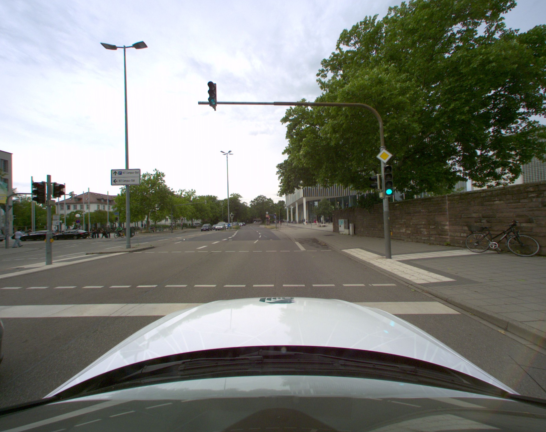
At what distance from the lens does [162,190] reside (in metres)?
40.2

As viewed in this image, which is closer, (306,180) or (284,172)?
(284,172)

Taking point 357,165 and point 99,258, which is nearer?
point 99,258

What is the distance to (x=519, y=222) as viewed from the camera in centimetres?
688

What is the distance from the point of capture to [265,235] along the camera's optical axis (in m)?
24.4

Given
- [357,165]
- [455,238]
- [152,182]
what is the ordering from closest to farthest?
[455,238] < [357,165] < [152,182]

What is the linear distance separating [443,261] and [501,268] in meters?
1.39

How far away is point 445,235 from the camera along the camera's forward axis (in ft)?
31.4

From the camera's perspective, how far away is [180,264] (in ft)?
25.1

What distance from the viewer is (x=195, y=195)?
227ft

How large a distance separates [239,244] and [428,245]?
411 inches

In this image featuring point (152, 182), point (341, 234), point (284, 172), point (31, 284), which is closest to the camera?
point (31, 284)

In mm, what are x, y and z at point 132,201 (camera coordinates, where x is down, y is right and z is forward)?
(-2500, -25477, 38346)

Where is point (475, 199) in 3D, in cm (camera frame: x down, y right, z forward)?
(-64, 789, 820)

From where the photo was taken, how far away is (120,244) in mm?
19094

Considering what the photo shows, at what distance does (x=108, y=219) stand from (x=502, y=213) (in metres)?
70.6

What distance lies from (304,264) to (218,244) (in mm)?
8419

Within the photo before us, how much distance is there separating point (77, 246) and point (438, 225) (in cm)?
2792

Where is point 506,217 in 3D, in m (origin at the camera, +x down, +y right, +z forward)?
(0.05, 8.03, 7.25)

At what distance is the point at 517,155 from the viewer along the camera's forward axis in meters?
13.1

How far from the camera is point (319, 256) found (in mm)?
8950

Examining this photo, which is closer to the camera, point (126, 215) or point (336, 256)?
point (336, 256)

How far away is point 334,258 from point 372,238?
288 inches
